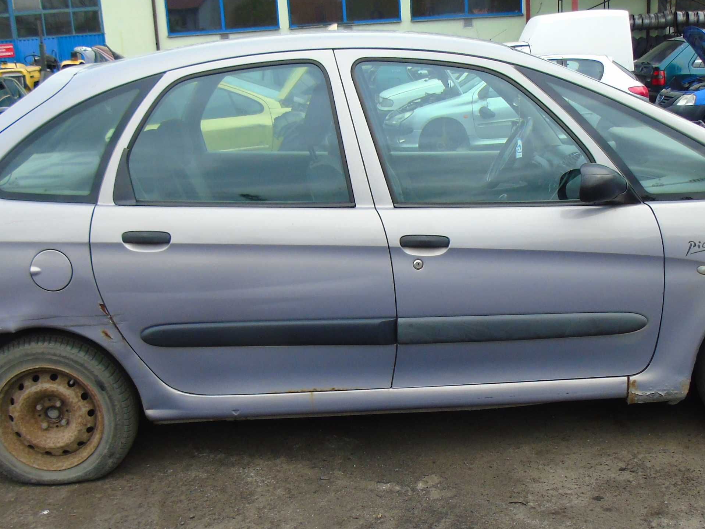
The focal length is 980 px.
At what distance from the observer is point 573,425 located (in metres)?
4.28

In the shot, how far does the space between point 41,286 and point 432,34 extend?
6.19 ft

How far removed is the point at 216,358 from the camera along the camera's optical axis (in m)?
3.84

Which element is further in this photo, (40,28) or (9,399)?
(40,28)

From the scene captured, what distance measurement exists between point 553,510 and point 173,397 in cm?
154

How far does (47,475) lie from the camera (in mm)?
3987

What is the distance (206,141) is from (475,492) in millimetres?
1711

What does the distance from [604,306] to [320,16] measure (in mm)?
24472

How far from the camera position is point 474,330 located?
378cm

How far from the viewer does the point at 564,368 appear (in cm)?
389

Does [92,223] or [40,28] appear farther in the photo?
[40,28]

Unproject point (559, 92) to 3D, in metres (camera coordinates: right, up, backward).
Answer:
(0.83, 0.68, -3.94)

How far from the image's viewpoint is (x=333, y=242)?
3.73m

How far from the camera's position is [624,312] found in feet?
12.5

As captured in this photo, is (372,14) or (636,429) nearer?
(636,429)

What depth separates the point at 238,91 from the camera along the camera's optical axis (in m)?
3.91

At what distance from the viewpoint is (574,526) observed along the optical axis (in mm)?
3400

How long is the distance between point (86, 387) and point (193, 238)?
78 centimetres

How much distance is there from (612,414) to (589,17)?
13.0 m

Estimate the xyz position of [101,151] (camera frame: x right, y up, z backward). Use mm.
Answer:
(-978, 438, -3869)

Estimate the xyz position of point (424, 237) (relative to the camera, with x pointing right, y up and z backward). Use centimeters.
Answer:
(27, 10, -372)
